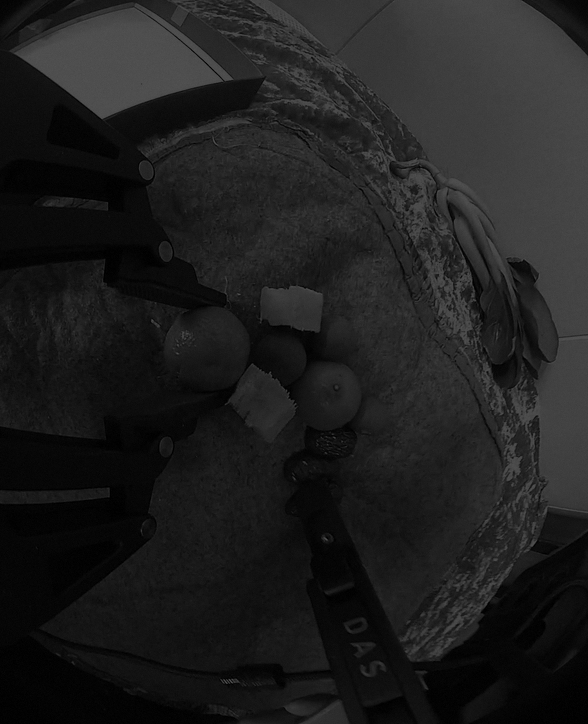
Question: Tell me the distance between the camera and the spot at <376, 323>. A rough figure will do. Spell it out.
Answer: fifteen centimetres

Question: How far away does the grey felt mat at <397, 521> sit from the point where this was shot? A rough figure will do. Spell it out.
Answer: sixteen centimetres

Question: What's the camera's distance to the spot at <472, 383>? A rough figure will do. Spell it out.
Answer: eighteen centimetres

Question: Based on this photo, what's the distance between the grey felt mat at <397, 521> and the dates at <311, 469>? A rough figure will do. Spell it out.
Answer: nine centimetres

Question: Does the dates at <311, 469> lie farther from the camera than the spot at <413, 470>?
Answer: no

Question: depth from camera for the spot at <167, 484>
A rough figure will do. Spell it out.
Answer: ten centimetres

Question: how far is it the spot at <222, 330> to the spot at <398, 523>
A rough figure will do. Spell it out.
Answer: eighteen centimetres

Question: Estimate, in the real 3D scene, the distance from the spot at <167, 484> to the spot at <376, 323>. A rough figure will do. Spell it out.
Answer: thirteen centimetres

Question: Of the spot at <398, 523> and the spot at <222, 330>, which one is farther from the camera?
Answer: the spot at <398, 523>

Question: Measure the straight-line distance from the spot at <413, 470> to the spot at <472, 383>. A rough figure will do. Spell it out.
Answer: eight centimetres

